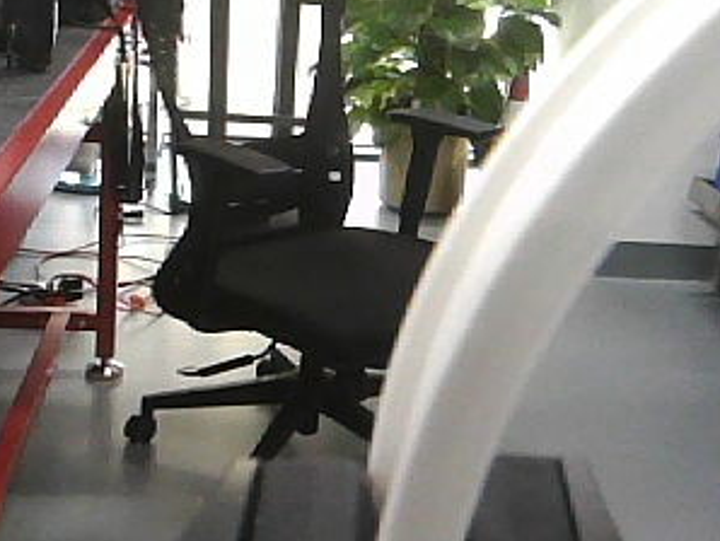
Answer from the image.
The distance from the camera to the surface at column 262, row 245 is 221 cm.
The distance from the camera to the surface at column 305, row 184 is 234 cm.
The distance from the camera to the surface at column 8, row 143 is 146 cm.
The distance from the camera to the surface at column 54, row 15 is 181 cm.
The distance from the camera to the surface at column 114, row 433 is 231 cm.
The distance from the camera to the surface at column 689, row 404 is 262 cm.
